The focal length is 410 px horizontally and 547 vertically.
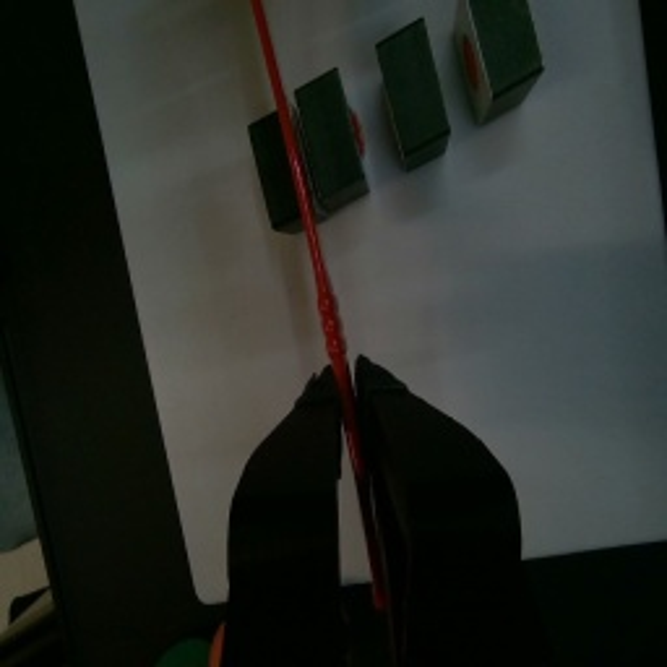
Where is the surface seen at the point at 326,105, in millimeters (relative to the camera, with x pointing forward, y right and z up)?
(169, -4, 71)

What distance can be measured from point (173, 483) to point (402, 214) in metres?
0.175

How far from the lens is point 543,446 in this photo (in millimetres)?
201

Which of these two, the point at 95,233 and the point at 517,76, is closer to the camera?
the point at 517,76

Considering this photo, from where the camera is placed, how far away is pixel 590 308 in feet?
0.625

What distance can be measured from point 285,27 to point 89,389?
19.3cm

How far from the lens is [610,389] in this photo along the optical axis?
19.2 centimetres

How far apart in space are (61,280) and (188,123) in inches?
4.25

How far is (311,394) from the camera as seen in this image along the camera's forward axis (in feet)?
0.362

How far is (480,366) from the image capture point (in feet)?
0.665

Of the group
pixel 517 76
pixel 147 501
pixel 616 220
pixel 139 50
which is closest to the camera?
pixel 517 76

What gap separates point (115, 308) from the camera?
0.781ft

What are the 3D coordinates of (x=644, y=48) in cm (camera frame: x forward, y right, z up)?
(17.7, 13.5, 9.4)

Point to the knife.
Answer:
[321, 274]

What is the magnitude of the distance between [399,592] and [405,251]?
0.131 m

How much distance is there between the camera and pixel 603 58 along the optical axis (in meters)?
0.180

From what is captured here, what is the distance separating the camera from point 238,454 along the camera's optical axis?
0.232 metres

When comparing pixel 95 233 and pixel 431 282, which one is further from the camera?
pixel 95 233
